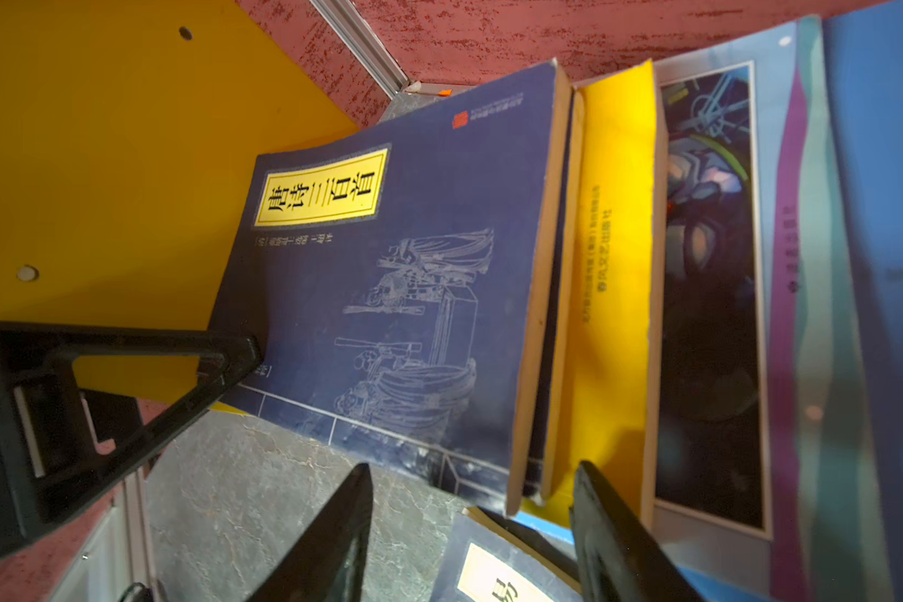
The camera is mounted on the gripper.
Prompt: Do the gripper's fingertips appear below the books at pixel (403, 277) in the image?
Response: Yes.

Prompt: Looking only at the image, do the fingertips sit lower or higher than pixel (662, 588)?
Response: Higher.

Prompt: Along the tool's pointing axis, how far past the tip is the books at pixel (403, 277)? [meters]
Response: About 0.058 meters.

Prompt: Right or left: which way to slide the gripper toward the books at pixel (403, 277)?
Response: Left.

